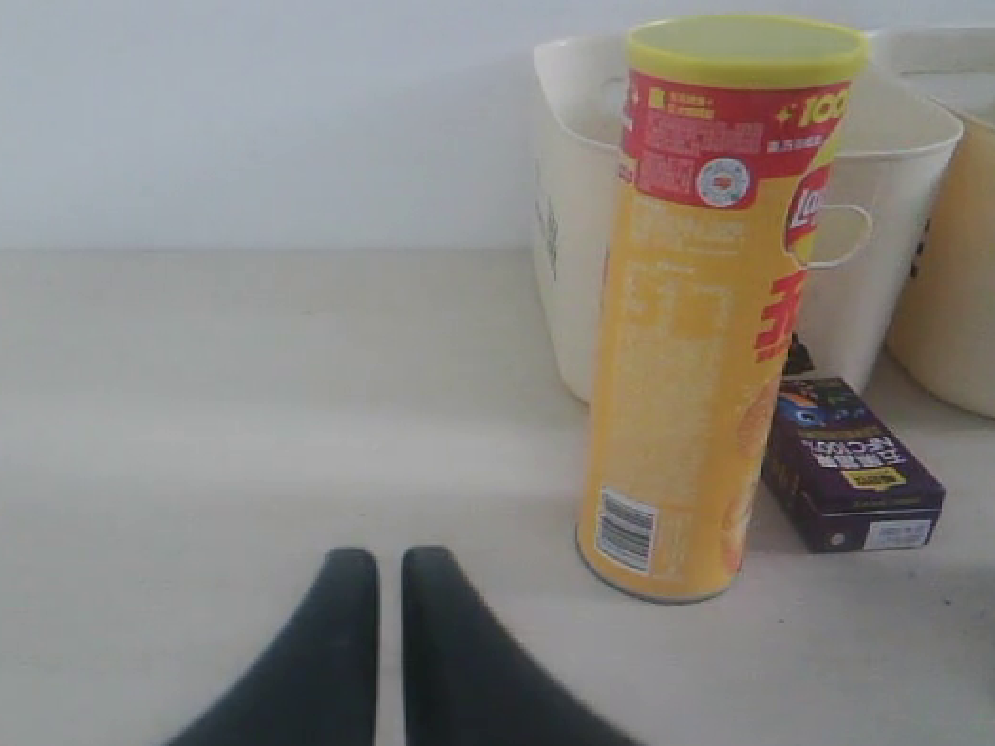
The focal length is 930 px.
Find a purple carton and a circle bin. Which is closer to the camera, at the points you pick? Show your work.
Purple carton: pixel (855, 492), depth ≈ 36.9 cm
Circle bin: pixel (948, 331), depth ≈ 46.2 cm
Compare the depths: 36.9 < 46.2
Closer: purple carton
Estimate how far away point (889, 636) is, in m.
0.35
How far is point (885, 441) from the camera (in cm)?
39.6
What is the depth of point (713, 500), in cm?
33.9
